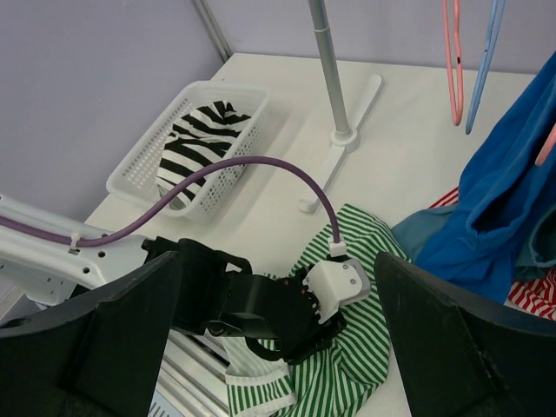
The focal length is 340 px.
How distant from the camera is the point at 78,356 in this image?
73mm

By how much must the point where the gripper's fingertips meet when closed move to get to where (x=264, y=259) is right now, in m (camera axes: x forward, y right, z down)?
(0.468, -0.029, 0.066)

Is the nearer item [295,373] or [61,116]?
[295,373]

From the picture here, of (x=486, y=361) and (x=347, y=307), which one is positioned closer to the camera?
(x=486, y=361)

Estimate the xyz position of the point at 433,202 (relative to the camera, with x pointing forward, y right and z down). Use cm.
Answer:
(57.3, 25.8, -1.6)

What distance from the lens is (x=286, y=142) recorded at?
76.7 centimetres

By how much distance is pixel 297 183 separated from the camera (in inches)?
26.95

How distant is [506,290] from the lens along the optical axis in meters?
0.423

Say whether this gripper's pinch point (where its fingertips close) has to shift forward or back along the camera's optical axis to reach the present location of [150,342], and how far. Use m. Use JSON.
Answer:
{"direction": "back", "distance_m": 0.037}

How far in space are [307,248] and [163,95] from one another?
0.665m

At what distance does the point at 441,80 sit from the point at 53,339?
0.822m

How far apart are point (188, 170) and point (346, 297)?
44.0cm

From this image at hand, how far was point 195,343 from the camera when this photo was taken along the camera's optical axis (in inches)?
22.49

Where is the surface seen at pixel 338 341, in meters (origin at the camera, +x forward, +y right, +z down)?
(0.469, 0.079, 0.179)

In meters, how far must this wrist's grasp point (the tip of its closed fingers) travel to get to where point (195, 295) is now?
0.205

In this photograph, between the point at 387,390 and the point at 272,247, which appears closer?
the point at 387,390

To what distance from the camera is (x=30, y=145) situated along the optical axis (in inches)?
29.09

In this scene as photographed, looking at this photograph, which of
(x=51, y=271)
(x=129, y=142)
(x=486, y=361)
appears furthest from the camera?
(x=129, y=142)

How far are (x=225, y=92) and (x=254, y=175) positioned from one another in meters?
0.216

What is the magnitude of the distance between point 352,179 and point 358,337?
0.988 feet

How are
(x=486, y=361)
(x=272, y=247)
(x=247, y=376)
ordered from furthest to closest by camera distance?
(x=272, y=247), (x=247, y=376), (x=486, y=361)

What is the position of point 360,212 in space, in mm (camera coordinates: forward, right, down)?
(594, 137, 0)

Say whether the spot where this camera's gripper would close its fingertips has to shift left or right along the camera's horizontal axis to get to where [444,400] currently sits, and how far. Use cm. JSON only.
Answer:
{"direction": "right", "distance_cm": 4.4}

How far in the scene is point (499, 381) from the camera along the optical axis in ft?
0.212

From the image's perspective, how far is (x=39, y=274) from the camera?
1.470 feet

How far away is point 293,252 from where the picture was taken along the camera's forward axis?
608 mm

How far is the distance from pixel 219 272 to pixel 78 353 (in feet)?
0.928
